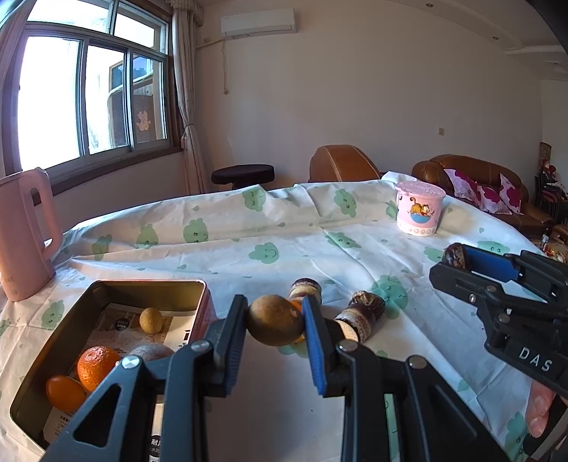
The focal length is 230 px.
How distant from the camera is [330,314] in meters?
0.220

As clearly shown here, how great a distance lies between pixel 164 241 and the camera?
1.186 feet

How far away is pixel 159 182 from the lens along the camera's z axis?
174.1 cm

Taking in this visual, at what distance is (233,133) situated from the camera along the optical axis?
7.617 feet

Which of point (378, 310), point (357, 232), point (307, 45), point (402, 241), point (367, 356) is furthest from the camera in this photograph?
point (307, 45)

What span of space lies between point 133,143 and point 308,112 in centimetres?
169.8

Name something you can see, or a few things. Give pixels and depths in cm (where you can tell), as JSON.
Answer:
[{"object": "small round brown fruit", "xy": [275, 320], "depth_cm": 9.9}, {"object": "cloth-covered table", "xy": [265, 230], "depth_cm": 39.6}, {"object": "small orange fruit", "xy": [64, 392]}, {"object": "open metal tin", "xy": [102, 284], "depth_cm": 19.7}, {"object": "tangerine", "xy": [98, 365], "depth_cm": 11.2}, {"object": "pink cartoon cup", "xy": [419, 208], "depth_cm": 35.9}]

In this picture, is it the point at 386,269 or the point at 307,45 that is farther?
the point at 307,45

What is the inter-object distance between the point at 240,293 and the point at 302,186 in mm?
283

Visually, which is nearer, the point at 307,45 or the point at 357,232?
the point at 357,232

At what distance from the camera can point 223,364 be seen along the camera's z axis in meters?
0.068

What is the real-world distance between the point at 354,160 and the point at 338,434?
1.408 metres

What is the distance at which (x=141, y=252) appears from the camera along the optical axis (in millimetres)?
325

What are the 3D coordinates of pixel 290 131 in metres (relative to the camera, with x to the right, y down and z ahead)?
(0.075, -1.040, 2.293)

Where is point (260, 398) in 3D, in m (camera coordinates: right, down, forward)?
(-0.016, 0.123, 0.139)

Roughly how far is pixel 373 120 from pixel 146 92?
7.511 feet

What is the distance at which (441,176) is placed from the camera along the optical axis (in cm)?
194.8

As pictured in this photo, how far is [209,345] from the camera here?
7.3 cm
